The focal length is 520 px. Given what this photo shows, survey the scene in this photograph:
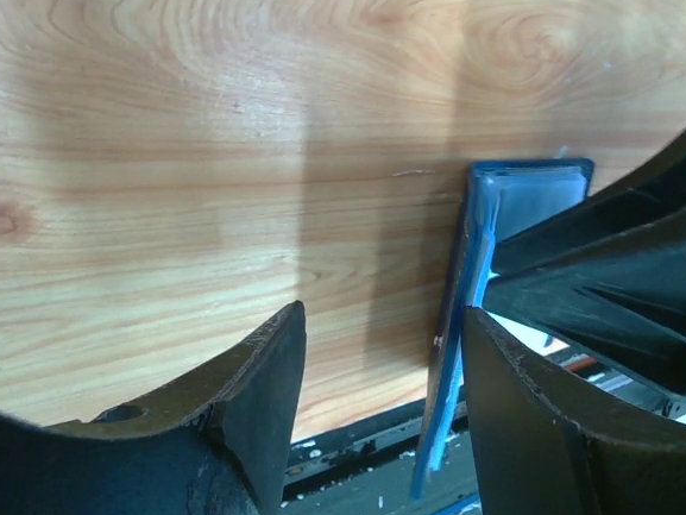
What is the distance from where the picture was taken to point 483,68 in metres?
0.193

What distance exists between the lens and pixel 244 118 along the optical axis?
161 millimetres

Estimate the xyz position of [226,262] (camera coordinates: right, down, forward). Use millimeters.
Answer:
(-39, 2, 178)

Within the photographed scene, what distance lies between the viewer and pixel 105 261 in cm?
16.1

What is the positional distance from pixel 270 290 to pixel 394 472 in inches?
5.50

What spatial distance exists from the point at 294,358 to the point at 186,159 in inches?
2.88

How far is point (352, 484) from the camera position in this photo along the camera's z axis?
259 mm

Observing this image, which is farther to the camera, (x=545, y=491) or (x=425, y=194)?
(x=425, y=194)

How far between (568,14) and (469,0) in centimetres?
5.2

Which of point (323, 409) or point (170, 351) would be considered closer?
point (170, 351)

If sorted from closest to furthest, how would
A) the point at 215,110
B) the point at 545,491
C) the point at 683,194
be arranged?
the point at 545,491
the point at 215,110
the point at 683,194

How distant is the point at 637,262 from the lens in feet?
0.526

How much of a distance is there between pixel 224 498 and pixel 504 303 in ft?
0.468

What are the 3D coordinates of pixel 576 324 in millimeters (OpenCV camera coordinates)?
(87, 25, 184)

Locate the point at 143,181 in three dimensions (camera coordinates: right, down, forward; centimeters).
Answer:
(-5.8, -2.2, 15.6)

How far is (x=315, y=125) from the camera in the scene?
17.3 centimetres

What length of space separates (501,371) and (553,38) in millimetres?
164

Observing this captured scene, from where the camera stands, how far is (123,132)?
0.488ft

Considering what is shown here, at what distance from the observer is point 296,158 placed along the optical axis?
0.174 metres

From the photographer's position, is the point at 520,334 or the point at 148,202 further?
the point at 520,334

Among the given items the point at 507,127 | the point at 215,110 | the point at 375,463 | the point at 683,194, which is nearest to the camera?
the point at 215,110

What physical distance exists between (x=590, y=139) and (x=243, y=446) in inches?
8.74

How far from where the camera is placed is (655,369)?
0.176m
